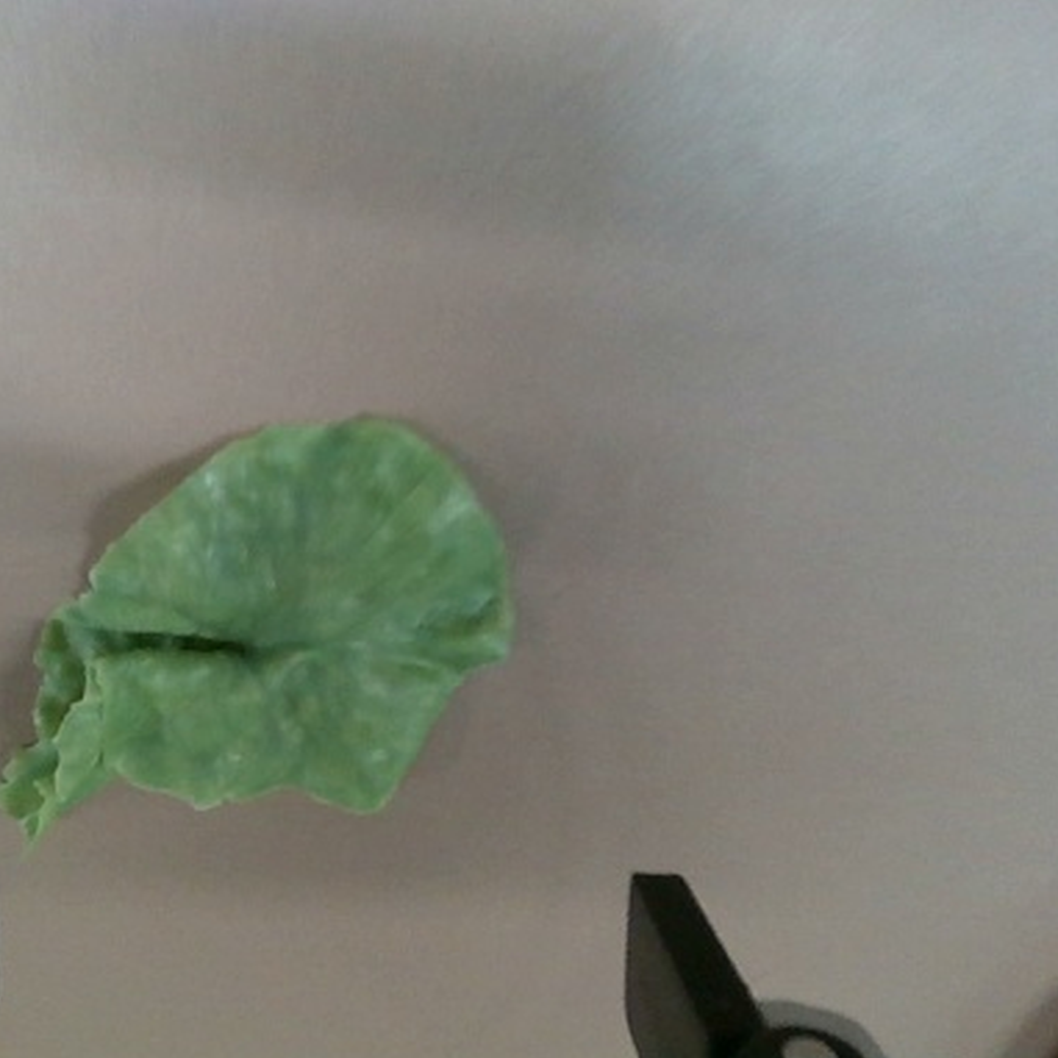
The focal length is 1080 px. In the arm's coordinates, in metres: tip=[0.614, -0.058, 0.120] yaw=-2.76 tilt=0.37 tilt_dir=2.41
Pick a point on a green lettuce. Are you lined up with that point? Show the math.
Green lettuce: pixel (276, 634)
Going straight down, the gripper lands at: (256, 571)
Gap right in the image ≈ 0.004 m
Gap up in the image ≈ -0.020 m
Image right, in the arm's axes = (cos(yaw), sin(yaw)) = (cos(-2.76), sin(-2.76)) = (-0.928, -0.372)
Image up, in the arm's axes = (-sin(yaw), cos(yaw)) = (0.372, -0.928)
Move = gap right · image right + gap up · image up = 0.004 · (-0.928, -0.372) + (-0.020) · (0.372, -0.928) = (-0.011, 0.017) m
Target = tip + move = (0.614, -0.058) + (-0.011, 0.017) = (0.603, -0.041) m
Distance to move = √((-0.011)² + 0.017²) = 0.02025 m
Lined up (within 0.02 m)? 0.02025 ≥ 0.02, so no
